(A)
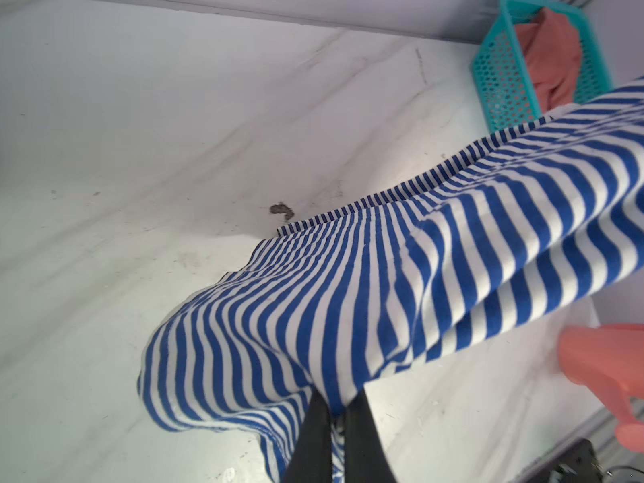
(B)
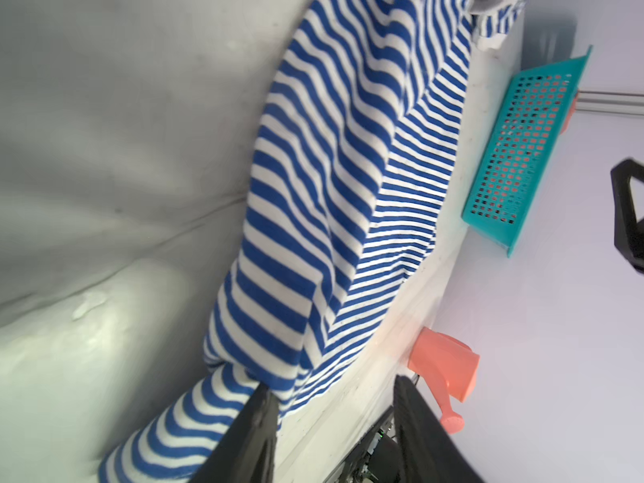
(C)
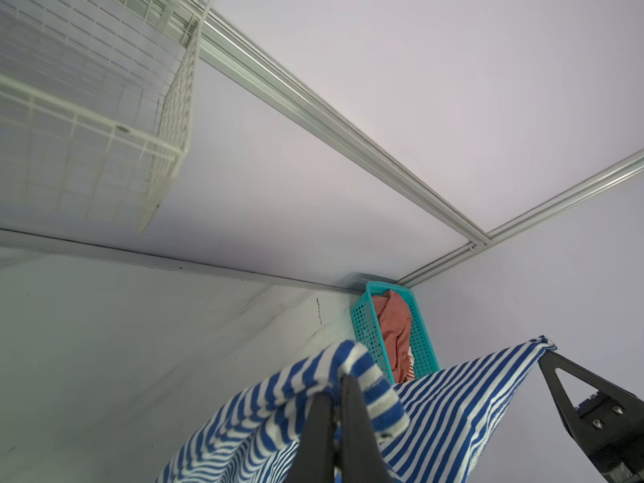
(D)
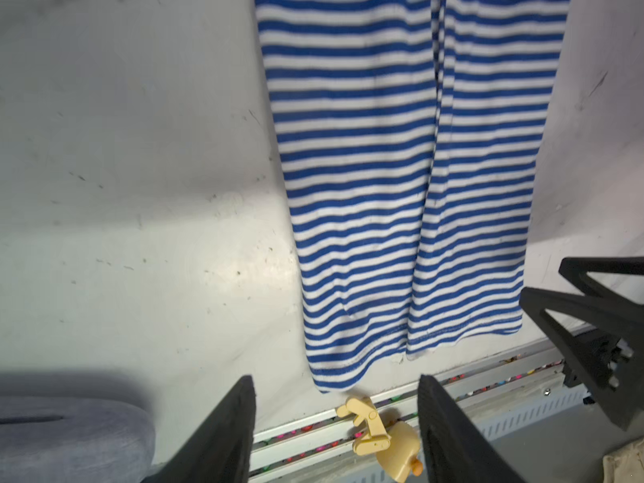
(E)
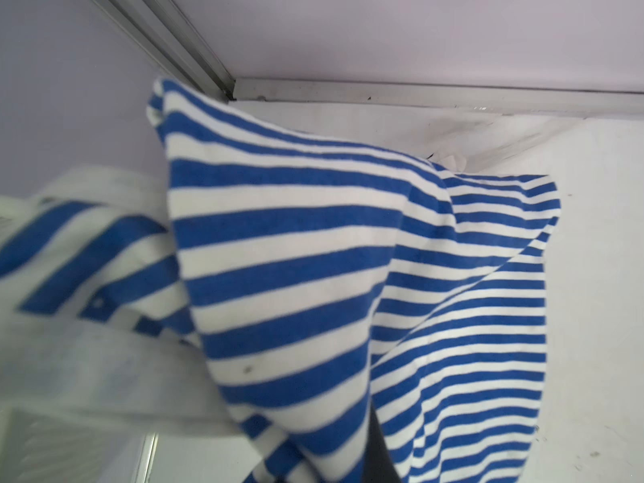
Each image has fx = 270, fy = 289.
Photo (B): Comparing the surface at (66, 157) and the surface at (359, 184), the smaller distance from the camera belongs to the surface at (66, 157).
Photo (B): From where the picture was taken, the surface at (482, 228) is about 497 millimetres away.
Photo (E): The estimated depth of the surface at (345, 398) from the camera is 63 millimetres.
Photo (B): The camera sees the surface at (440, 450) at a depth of 62 millimetres.
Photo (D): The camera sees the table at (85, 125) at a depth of 134 millimetres.
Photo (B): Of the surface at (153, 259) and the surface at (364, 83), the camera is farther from the surface at (364, 83).
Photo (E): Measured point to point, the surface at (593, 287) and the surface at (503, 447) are 123 millimetres apart.
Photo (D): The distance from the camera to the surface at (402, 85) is 152 millimetres.
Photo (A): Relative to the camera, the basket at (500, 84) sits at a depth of 460 millimetres.
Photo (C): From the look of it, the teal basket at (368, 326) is 732 millimetres from the camera.
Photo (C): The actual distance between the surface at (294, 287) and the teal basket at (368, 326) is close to 222 millimetres.
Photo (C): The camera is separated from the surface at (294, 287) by 700 millimetres.
